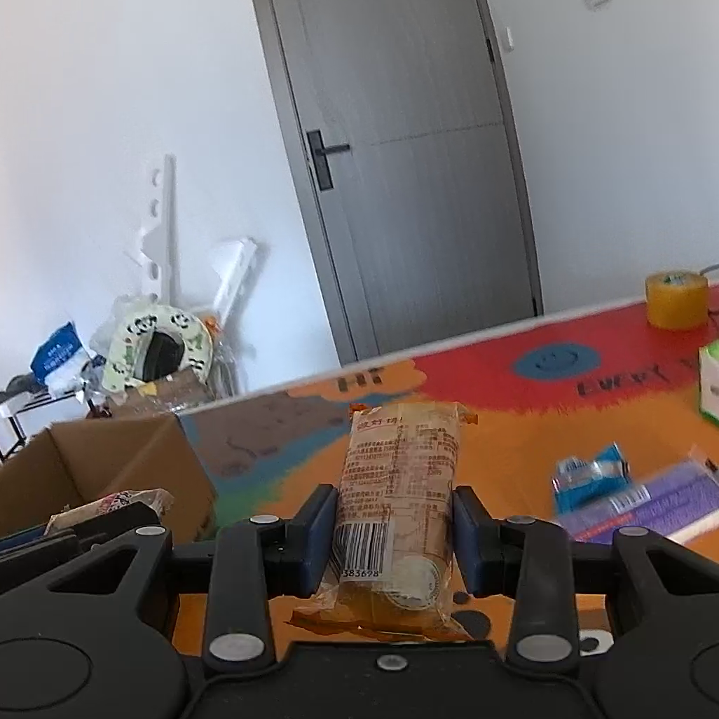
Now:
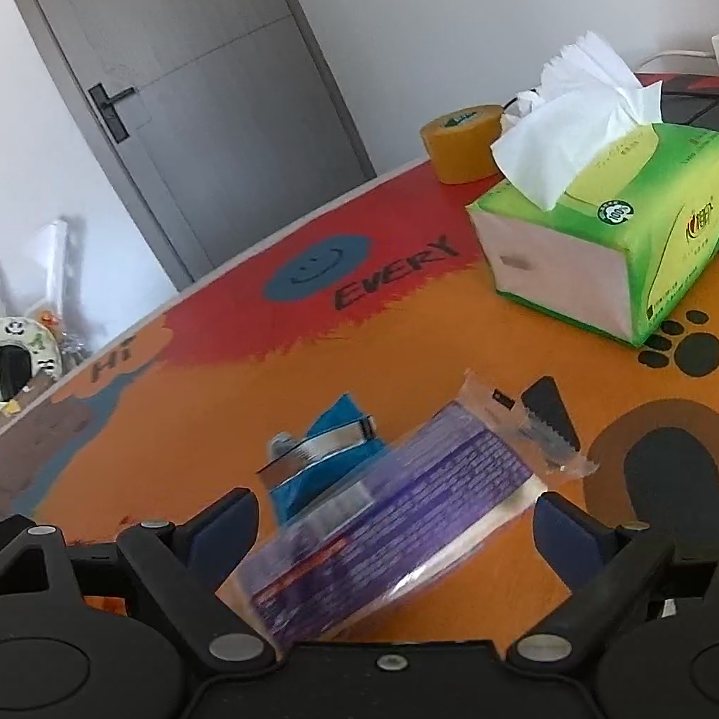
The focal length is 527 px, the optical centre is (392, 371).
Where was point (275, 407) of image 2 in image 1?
[539, 447]
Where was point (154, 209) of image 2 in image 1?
[336, 262]
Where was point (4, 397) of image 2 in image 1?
[144, 377]
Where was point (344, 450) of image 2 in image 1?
[615, 475]
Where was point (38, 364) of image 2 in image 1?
[188, 360]
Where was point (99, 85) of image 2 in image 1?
[317, 132]
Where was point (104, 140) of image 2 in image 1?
[310, 184]
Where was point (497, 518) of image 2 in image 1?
[709, 521]
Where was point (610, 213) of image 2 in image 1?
out of view
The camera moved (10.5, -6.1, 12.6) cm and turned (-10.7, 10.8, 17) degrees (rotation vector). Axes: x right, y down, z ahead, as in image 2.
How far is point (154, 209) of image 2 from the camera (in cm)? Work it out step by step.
In image 1: (336, 262)
Lens distortion: too large to triangulate
Depth by eye ≈ 162.4 cm
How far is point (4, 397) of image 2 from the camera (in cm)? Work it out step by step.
In image 1: (144, 377)
Lens distortion: too large to triangulate
Depth by eye ≈ 136.4 cm
